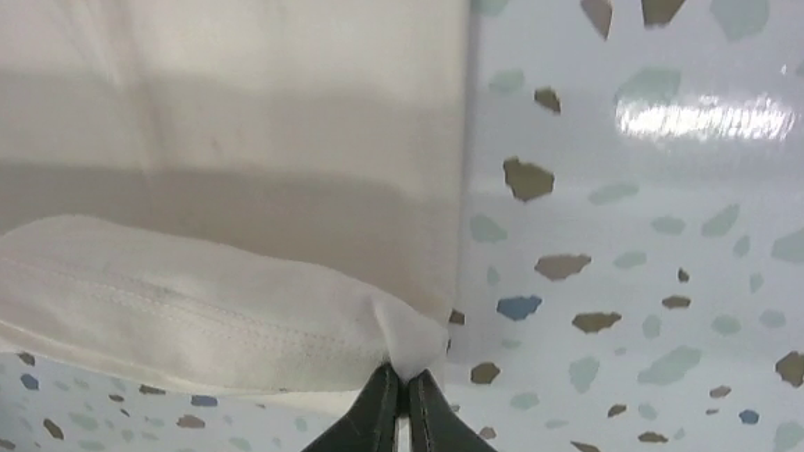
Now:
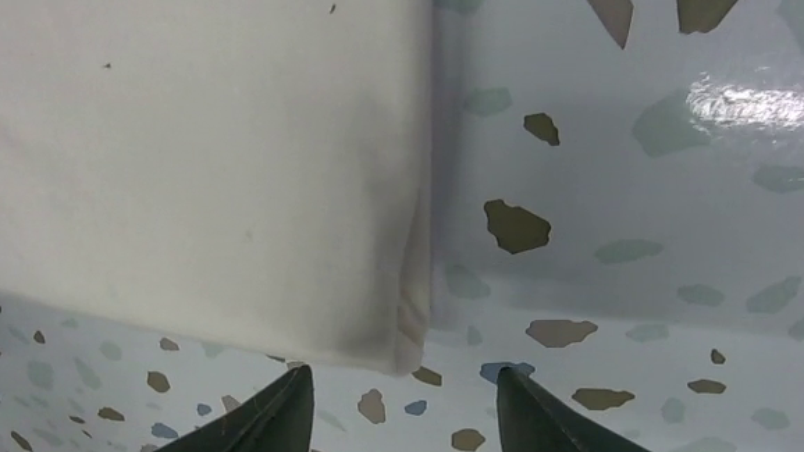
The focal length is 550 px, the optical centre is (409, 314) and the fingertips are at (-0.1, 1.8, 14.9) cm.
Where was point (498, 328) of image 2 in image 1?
[512, 267]
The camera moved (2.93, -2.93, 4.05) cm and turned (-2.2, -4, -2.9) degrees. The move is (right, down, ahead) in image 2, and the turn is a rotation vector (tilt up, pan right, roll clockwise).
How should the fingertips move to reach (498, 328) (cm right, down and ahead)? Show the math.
Match in image 1: (512, 267)
Lens distortion: small
Corrected for the turn = (512, 267) rotated by (2.2, 4, 2.9) degrees = (556, 251)
Disparity in y = 251 - 328 = -77 px
Pixels from centre = 251 - 314 = -63 px
Depth = (focal length · move down - pixels from centre · move ahead) / disparity = (550 · (-2.93) - (-63) · 4.05) / (-77) = (-1611.5 - (-255.15)) / (-77) = -1356.35 / (-77) = 17.6 cm
Right of the camera = (x - centre x) · depth / focal length = (498 - 409) · 17.6 / 550 = 2.8 cm
Down from the camera = (y - centre y) · depth / focal length = (328 - 314) · 17.6 / 550 = 0.4 cm
From the fingertips = (right, down, depth) - fingertips = (2.8, 0.4, 17.6) - (-0.1, 1.8, 14.9) = (2.9, -1.4, 2.7) cm
Between the fingers? no
